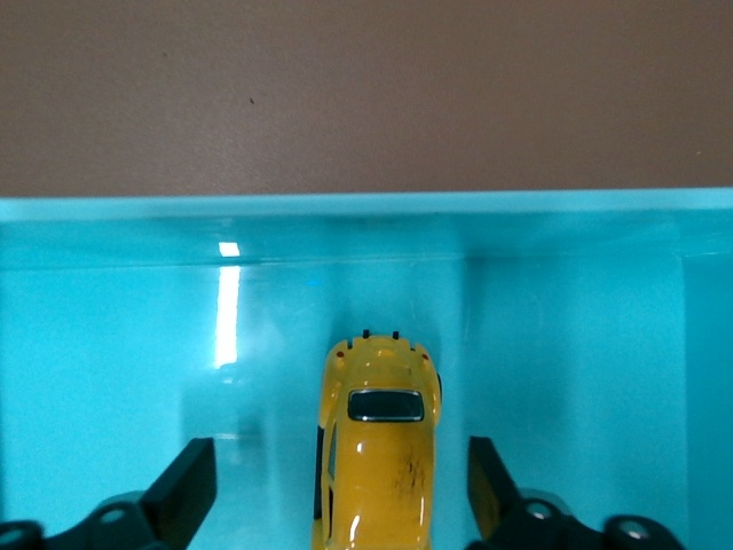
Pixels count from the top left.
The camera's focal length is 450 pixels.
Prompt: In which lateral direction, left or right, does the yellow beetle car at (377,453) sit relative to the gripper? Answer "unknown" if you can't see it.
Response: Looks like right.

